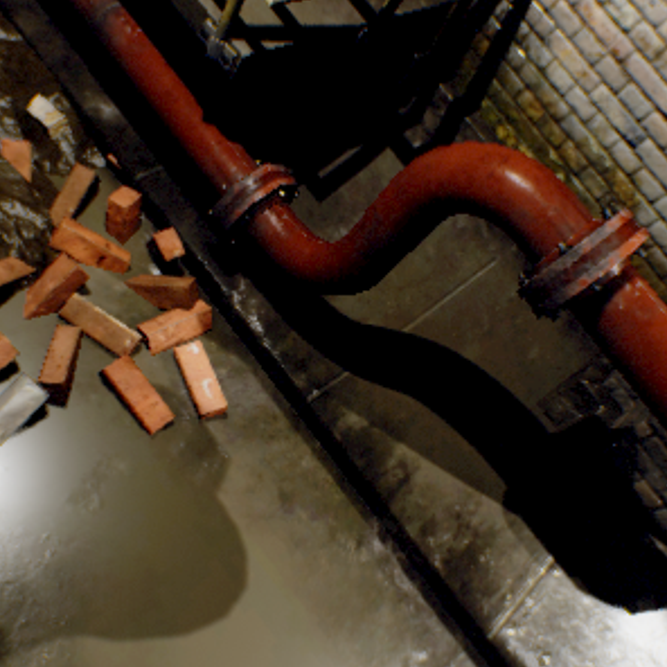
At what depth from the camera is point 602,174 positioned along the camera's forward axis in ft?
11.1

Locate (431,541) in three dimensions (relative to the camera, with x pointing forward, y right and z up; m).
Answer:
(3.06, 0.42, -0.90)

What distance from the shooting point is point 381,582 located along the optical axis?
9.86ft

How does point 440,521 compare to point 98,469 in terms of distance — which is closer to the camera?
point 98,469

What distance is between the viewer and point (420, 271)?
358 centimetres

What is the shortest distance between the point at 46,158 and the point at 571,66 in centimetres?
235

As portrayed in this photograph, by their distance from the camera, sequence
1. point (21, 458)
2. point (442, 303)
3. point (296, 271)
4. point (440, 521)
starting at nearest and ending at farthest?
point (21, 458)
point (296, 271)
point (440, 521)
point (442, 303)

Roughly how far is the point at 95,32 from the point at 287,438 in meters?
1.90

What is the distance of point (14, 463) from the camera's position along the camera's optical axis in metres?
2.54

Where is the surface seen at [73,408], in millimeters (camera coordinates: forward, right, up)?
(2729, -1000, -296)

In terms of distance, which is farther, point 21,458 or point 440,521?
point 440,521

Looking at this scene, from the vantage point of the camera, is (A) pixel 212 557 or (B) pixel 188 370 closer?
(A) pixel 212 557

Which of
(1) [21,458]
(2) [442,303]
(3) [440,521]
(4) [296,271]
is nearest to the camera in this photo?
(1) [21,458]

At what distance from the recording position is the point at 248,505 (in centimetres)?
288

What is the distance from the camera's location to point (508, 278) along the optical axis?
362 cm

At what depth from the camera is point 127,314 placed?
3.03 meters

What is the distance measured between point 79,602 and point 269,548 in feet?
2.45

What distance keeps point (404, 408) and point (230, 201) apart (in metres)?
1.21

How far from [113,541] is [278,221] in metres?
1.39

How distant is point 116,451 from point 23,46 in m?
1.94

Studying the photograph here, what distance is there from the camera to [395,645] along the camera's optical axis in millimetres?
2900

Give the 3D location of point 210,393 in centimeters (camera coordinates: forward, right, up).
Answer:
(296, -51, -25)

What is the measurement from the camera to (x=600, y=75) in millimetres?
3202
